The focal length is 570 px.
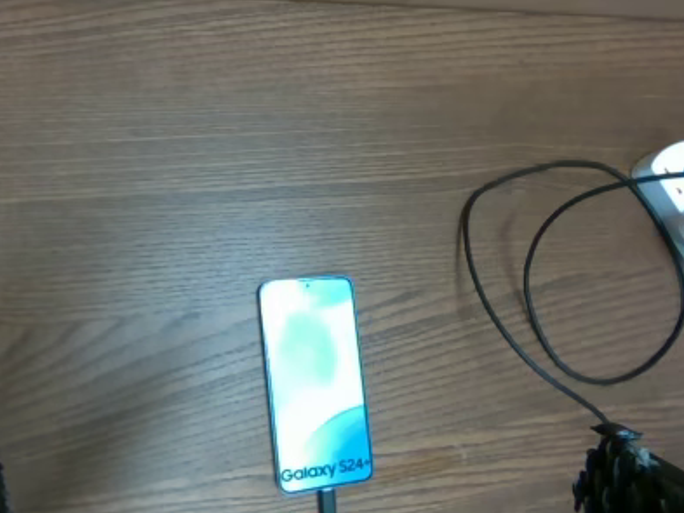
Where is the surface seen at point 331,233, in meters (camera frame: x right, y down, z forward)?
(-0.010, -0.018, 0.462)

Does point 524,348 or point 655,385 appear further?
point 655,385

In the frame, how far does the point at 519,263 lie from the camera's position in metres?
0.522

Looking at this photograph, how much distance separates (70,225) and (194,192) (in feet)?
0.308

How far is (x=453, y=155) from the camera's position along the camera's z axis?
0.516m

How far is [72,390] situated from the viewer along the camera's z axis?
37.2cm

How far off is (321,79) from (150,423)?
308 millimetres

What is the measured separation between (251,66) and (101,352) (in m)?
0.255

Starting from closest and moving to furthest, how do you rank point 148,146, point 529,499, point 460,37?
point 148,146
point 529,499
point 460,37

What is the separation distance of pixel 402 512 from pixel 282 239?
23.4cm

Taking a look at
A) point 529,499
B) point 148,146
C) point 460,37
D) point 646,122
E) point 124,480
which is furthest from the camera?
point 646,122

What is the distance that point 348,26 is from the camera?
500 millimetres

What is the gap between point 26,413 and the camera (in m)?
0.359

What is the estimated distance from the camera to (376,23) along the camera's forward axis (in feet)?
1.674

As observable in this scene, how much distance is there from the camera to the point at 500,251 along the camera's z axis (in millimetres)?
517

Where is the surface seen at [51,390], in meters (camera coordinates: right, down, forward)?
(-0.201, 0.093, 0.367)

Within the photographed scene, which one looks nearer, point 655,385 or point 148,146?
point 148,146

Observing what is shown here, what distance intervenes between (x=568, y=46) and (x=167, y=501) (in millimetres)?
548

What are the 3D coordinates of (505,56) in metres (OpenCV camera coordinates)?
(0.151, -0.187, 0.555)

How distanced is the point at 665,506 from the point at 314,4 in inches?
19.11

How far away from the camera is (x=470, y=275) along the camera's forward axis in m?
0.502

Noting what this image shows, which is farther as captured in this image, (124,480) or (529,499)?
(529,499)

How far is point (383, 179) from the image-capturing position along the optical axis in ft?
1.599
